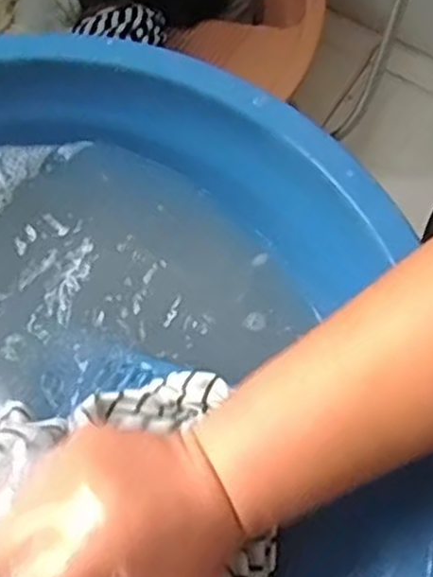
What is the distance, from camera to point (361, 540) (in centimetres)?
37.0

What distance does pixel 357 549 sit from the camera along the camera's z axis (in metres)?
0.37

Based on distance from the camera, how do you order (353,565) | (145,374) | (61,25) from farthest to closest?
1. (61,25)
2. (145,374)
3. (353,565)

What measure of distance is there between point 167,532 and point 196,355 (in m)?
0.19

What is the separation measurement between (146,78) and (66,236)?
12.0 cm

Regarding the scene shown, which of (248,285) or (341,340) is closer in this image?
(341,340)

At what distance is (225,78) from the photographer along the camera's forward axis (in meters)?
0.46

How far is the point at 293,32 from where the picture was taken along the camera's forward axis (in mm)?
828

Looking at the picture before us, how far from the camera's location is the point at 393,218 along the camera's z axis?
16.73 inches

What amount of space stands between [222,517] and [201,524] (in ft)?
0.04

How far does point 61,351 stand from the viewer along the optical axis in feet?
1.56

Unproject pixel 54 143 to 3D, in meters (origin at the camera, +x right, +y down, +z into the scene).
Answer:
(-0.116, -0.104, 0.518)

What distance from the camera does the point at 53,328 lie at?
48.0 centimetres

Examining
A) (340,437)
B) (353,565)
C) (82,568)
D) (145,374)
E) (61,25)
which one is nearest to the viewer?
(82,568)

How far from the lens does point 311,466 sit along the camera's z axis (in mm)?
313

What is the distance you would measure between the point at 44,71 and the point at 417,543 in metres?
0.36

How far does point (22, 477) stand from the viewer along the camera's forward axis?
324 millimetres

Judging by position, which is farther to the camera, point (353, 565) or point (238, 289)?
point (238, 289)

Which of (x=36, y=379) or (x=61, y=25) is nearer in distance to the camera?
(x=36, y=379)

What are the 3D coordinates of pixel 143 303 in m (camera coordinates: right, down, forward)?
(-0.049, 0.010, 0.488)

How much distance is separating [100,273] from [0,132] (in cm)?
12.7

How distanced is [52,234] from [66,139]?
70 millimetres

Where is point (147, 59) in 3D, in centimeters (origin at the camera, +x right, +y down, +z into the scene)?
(-4.4, -14.8, 46.6)
